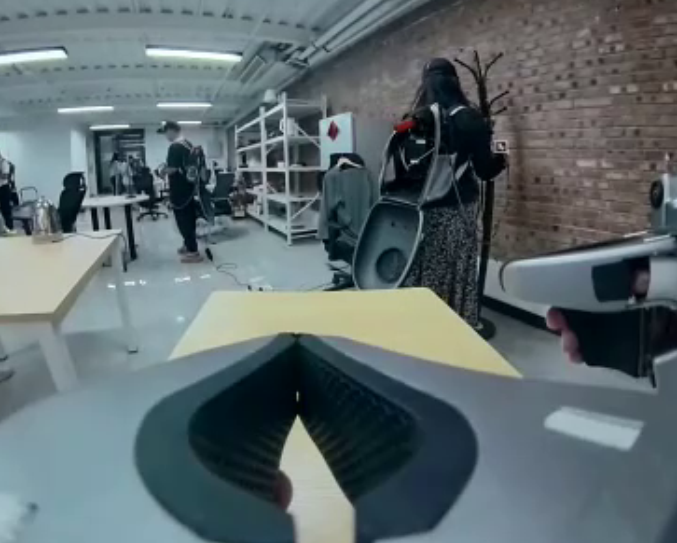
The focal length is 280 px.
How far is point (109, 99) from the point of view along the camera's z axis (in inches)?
130.24

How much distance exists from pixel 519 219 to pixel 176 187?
3.229 meters

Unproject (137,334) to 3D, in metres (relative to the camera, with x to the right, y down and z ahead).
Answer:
(-1.293, 0.491, 1.619)

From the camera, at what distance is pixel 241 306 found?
2.220 ft

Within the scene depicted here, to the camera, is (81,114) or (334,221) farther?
(81,114)

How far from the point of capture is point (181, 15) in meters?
1.908

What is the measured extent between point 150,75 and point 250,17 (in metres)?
2.262

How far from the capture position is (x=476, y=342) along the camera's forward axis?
1.847ft

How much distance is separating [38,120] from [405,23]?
5959mm

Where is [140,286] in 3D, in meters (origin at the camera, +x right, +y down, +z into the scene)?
(-1.790, 0.225, 2.255)

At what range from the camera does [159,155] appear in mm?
4367

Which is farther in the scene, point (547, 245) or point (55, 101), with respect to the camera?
point (55, 101)

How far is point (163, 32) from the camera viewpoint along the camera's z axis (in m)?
1.947

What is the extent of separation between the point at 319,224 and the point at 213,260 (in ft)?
5.170

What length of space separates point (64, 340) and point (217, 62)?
15.077 feet

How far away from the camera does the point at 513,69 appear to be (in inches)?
58.04

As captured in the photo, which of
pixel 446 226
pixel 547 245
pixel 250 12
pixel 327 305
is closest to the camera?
pixel 327 305

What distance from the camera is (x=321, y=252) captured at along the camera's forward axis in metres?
3.415

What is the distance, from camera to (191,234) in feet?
9.802

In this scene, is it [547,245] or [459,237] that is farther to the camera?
[547,245]

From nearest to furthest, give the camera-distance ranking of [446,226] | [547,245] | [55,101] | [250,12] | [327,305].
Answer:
[327,305] < [446,226] < [547,245] < [250,12] < [55,101]

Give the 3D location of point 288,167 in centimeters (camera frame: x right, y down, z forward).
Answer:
(-61.9, -130.0, 331.2)

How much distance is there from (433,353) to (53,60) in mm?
5239
